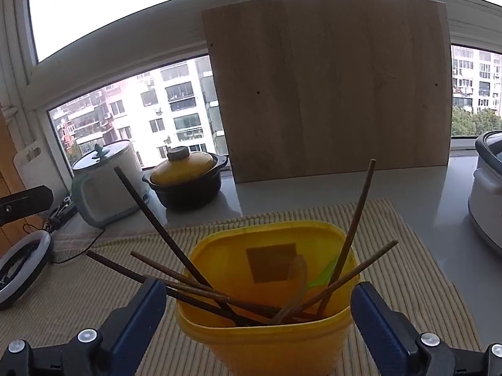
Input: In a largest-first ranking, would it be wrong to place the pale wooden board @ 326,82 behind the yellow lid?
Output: yes
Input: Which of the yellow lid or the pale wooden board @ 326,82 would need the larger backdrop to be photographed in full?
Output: the pale wooden board
